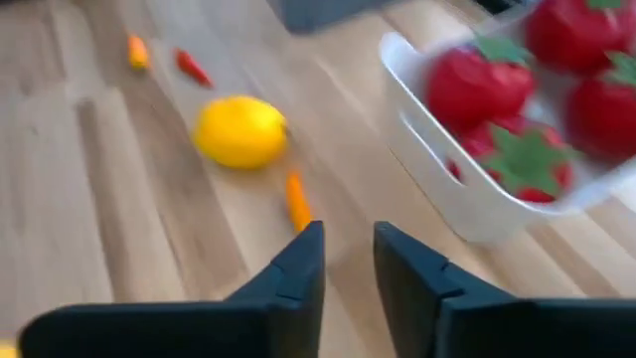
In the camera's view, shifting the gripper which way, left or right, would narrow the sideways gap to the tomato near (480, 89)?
right
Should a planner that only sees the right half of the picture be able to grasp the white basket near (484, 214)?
yes
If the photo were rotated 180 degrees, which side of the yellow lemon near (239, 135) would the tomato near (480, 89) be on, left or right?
left
